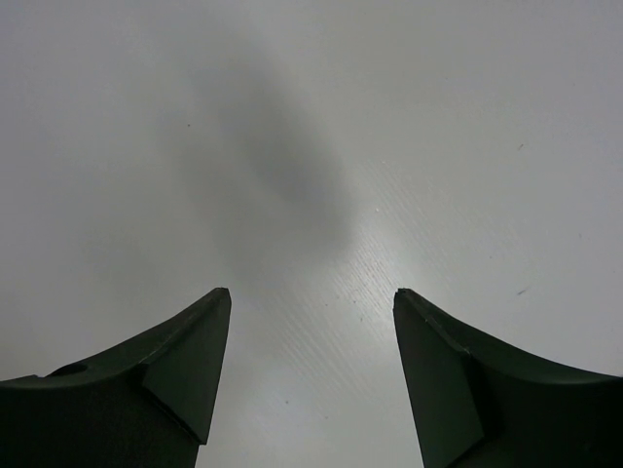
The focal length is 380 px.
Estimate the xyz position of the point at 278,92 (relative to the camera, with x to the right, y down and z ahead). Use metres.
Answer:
(-0.035, -0.128, 0.334)

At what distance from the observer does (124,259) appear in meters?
0.349

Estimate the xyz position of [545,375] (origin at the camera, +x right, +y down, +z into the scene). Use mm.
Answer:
(38, 23, 63)

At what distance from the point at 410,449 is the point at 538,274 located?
0.210 m

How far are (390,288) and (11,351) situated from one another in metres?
0.362

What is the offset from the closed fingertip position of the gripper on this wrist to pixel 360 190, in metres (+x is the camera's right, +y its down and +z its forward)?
(0.040, -0.065, 0.196)

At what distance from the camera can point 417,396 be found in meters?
0.119

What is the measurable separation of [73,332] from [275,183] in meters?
0.237

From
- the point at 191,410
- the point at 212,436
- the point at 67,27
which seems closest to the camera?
the point at 191,410

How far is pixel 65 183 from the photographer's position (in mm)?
340

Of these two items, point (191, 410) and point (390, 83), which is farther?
point (390, 83)

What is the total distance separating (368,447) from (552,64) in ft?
1.289

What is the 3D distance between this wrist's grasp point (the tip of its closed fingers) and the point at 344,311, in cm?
21.5

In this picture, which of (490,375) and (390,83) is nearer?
(490,375)

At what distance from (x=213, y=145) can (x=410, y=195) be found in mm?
181

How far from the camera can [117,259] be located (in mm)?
349

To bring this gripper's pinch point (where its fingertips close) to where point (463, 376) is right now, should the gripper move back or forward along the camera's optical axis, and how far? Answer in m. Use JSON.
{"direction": "back", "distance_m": 0.070}

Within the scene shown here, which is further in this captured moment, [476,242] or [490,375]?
[476,242]

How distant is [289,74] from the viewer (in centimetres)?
33.2

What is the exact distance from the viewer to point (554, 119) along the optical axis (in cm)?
34.0

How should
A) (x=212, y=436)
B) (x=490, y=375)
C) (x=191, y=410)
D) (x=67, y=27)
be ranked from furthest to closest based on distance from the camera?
(x=212, y=436) > (x=67, y=27) > (x=191, y=410) > (x=490, y=375)

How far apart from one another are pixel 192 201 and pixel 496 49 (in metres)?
0.300

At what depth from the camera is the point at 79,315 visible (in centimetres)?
35.4

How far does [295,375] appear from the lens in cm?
36.4

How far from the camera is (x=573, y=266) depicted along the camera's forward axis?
0.356m

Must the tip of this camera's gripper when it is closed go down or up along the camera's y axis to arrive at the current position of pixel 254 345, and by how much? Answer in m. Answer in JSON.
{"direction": "down", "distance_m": 0.079}

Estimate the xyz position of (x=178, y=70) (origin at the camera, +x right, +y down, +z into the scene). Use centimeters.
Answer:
(-12.2, -14.6, 33.0)
